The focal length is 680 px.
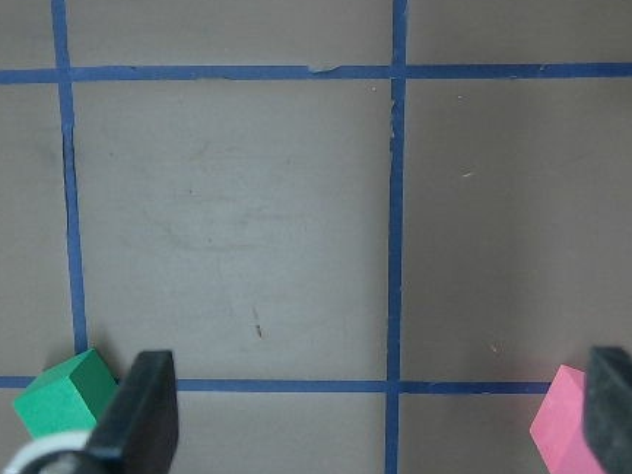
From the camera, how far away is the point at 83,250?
1.684 ft

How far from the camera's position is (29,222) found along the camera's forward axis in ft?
1.68

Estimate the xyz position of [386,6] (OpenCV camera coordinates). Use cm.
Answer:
(4.8, -15.9, 46.2)

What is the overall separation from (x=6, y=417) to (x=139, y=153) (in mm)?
238

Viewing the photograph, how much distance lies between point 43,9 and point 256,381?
12.28 inches

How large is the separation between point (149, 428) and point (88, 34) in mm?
414

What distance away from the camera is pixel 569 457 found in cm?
46.3

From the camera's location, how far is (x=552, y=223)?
1.610ft

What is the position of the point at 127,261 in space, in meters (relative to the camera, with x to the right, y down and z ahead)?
(-0.140, 0.018, 0.514)

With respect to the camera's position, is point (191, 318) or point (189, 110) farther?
point (191, 318)

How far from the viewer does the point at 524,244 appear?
495mm

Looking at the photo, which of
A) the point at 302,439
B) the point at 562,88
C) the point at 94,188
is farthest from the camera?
the point at 302,439

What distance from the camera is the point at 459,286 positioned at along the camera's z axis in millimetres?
505

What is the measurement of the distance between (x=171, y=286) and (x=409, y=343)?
183 mm

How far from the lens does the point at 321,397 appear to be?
20.90 inches

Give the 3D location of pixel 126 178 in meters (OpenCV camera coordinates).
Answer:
(-0.138, -0.043, 0.499)

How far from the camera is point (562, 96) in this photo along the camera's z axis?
1.541ft

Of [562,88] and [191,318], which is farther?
[191,318]

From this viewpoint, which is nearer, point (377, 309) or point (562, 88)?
point (562, 88)

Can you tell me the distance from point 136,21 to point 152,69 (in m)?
0.04

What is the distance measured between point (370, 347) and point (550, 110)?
8.58 inches

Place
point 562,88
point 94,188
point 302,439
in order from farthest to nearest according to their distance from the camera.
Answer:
point 302,439, point 94,188, point 562,88

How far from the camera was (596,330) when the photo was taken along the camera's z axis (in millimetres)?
507
